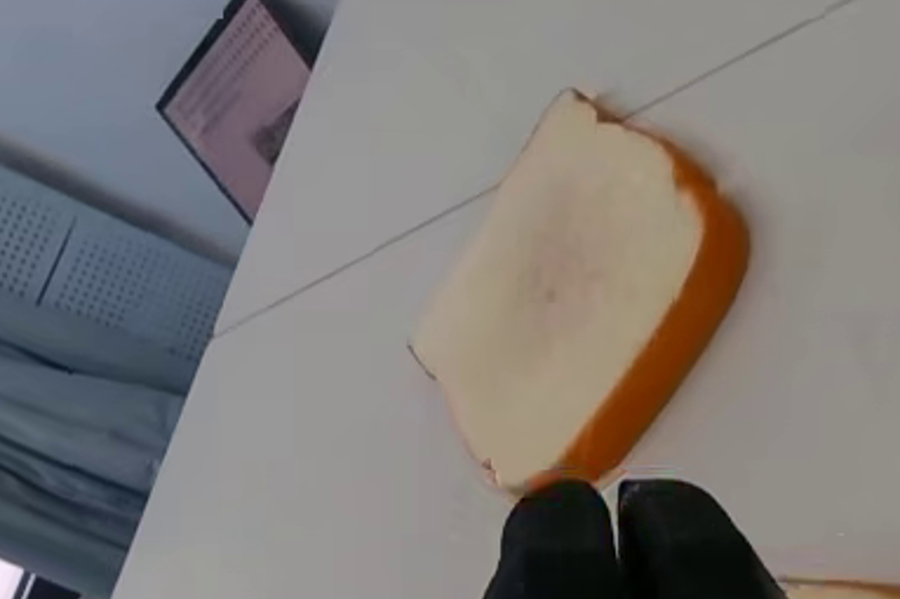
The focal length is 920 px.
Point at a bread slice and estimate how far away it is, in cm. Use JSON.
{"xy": [600, 278], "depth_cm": 26.3}
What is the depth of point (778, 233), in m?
0.23
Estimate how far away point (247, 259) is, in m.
0.68
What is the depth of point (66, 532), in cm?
137.1
